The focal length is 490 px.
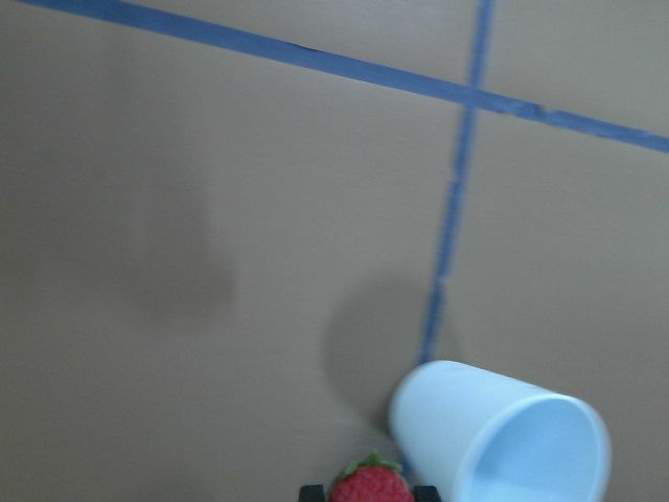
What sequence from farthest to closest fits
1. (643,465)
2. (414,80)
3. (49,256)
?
(643,465) > (414,80) > (49,256)

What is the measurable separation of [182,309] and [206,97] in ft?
0.320

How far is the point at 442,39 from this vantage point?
0.256m

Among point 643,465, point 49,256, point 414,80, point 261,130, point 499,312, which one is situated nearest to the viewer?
point 49,256

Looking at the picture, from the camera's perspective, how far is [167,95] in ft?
0.707

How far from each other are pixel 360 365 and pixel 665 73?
268 millimetres

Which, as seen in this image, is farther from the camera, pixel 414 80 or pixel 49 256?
pixel 414 80

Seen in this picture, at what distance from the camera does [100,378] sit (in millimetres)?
218

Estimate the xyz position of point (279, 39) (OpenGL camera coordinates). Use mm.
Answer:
(-26, 101, -229)

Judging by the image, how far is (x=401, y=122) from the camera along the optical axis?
25.3cm

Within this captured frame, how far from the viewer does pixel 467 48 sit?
10.28 inches

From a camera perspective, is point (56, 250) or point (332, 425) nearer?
point (56, 250)

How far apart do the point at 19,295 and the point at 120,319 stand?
0.041m

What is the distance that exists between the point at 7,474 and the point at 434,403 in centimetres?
19.4

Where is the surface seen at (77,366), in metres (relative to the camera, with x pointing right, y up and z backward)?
(-0.114, -0.050, -0.215)

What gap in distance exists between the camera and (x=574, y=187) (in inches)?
11.57

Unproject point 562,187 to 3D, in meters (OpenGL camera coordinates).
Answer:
(0.137, 0.040, -0.291)

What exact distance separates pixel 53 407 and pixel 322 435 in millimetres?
128

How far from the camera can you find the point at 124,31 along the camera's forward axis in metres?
0.207

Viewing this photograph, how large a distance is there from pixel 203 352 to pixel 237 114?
0.373 feet

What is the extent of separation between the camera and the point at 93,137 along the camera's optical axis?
8.18 inches

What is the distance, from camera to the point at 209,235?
8.96 inches
